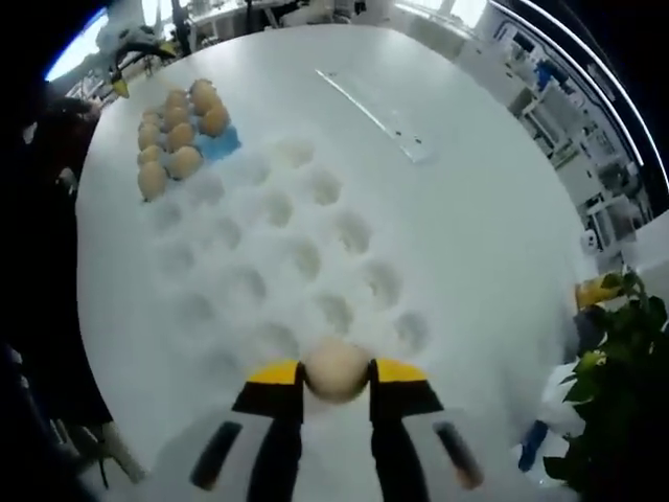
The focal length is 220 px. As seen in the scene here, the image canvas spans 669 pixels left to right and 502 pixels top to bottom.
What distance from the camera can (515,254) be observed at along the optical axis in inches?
9.98

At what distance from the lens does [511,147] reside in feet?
1.165

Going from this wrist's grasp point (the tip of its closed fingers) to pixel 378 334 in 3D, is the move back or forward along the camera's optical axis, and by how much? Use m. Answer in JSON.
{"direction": "forward", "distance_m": 0.067}

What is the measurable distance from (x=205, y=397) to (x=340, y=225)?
213mm

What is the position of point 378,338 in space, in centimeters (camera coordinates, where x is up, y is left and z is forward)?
(-7.5, -3.9, 19.3)

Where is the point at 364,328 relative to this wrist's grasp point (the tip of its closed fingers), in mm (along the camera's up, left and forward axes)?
(-10, -13, 66)

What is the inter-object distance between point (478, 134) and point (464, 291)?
1.134 ft

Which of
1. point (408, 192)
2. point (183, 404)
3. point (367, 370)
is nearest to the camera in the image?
point (367, 370)

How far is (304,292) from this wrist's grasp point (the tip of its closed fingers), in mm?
81

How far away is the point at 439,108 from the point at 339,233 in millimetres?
374

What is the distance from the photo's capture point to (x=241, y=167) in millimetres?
194

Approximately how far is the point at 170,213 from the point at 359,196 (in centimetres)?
19.5

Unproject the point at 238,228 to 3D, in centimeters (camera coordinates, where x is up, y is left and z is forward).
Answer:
(2.6, 8.7, 17.9)

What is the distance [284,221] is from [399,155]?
185mm

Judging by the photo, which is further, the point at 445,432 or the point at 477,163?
the point at 477,163

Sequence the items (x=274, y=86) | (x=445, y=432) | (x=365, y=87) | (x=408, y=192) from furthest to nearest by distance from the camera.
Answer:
(x=365, y=87), (x=274, y=86), (x=408, y=192), (x=445, y=432)

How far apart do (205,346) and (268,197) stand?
15.3cm

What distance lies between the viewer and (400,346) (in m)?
0.194

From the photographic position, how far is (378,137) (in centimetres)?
27.0

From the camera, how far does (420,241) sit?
230 mm

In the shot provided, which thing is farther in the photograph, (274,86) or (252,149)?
(274,86)

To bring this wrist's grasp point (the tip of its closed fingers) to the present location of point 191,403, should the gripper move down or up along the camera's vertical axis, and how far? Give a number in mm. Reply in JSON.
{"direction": "down", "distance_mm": 88}

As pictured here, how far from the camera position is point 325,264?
199 mm

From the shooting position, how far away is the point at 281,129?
0.250 metres

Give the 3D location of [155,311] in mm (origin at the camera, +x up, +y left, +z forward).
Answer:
(-55, 189, 165)

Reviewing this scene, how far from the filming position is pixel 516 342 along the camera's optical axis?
0.213 meters

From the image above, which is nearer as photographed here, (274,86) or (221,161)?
(221,161)
